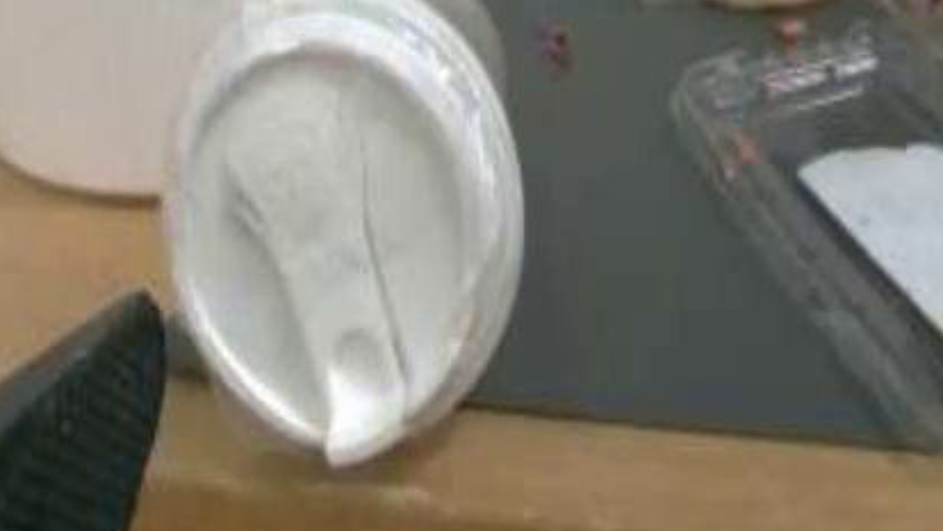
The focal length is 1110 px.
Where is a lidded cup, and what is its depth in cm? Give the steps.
Position in the image: (345, 213)
Endpoints: (165, 236), (523, 203)
Apparent size = sqrt((523 - 165)**2 + (236 - 203)**2) = 360 px
Actual size ~ 8.5 cm
Depth = focal length * actual size / apparent size = 1110 * 8.5 / 360 = 26.2 cm
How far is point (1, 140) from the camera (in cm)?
41.8
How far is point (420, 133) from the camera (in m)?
0.251
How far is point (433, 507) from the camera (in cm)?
26.8
